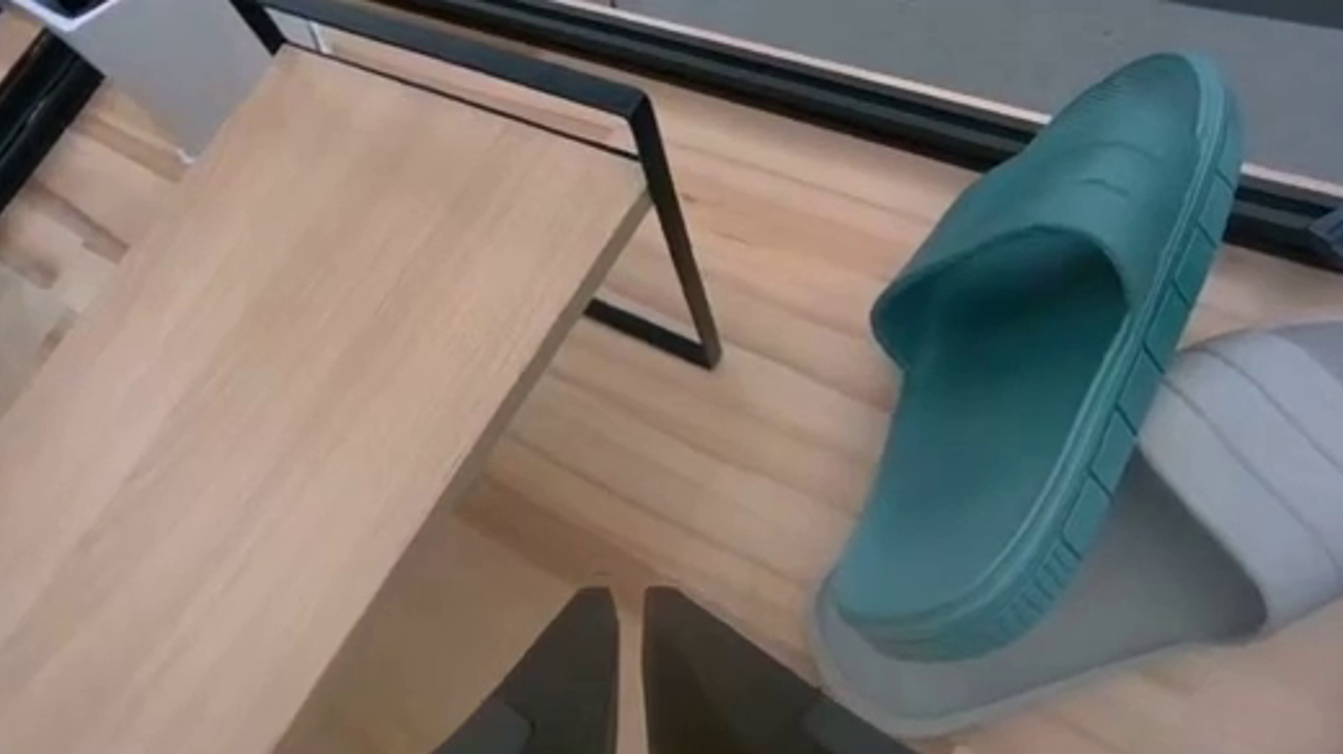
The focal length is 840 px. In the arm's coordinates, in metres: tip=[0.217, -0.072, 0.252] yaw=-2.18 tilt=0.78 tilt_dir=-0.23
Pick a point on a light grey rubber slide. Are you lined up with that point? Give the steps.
Light grey rubber slide: pixel (1246, 533)
Where the gripper would land if lowered vertically: (768, 695)
Gap right in the image: about 0.141 m
Gap up in the image: about 0.051 m
Image right, in the arm's axes = (cos(yaw), sin(yaw)) = (cos(-2.18), sin(-2.18)) = (-0.572, -0.820)
Image up, in the arm's axes = (-sin(yaw), cos(yaw)) = (0.820, -0.572)
Move = gap right * image right + gap up * image up = 0.141 * (-0.572, -0.820) + 0.051 * (0.820, -0.572) = (-0.039, -0.145) m
New position = tip + move = (0.217, -0.072) + (-0.039, -0.145) = (0.178, -0.217) m
Length of the move = sqrt((-0.039)^2 + (-0.145)^2) = 0.150 m
Lined up (within 0.02 m)? 0.150 >= 0.02, so no
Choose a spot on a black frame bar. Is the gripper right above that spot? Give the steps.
Black frame bar: pixel (579, 89)
Where the gripper would land if lowered vertically: (768, 695)
Gap right in the image: about -0.037 m
Gap up in the image: about 0.179 m
Image right, in the arm's axes = (cos(yaw), sin(yaw)) = (cos(-2.18), sin(-2.18)) = (-0.572, -0.820)
Image up, in the arm's axes = (-sin(yaw), cos(yaw)) = (0.820, -0.572)
Move = gap right * image right + gap up * image up = -0.037 * (-0.572, -0.820) + 0.179 * (0.820, -0.572) = (0.168, -0.072) m
New position = tip + move = (0.217, -0.072) + (0.168, -0.072) = (0.385, -0.144) m
Length of the move = sqrt(0.168^2 + (-0.072)^2) = 0.183 m
Lined up (within 0.02 m)? 0.183 >= 0.02, so no
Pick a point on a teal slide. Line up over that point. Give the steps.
Teal slide: pixel (1026, 321)
Where the gripper would land if lowered vertically: (768, 695)
Gap right in the image: about 0.095 m
Gap up in the image: about 0.141 m
Image right, in the arm's axes = (cos(yaw), sin(yaw)) = (cos(-2.18), sin(-2.18)) = (-0.572, -0.820)
Image up, in the arm's axes = (-sin(yaw), cos(yaw)) = (0.820, -0.572)
Move = gap right * image right + gap up * image up = 0.095 * (-0.572, -0.820) + 0.141 * (0.820, -0.572) = (0.061, -0.159) m
New position = tip + move = (0.217, -0.072) + (0.061, -0.159) = (0.278, -0.231) m
Length of the move = sqrt(0.061^2 + (-0.159)^2) = 0.170 m
Lined up already (within 0.02 m)? 0.170 >= 0.02, so no
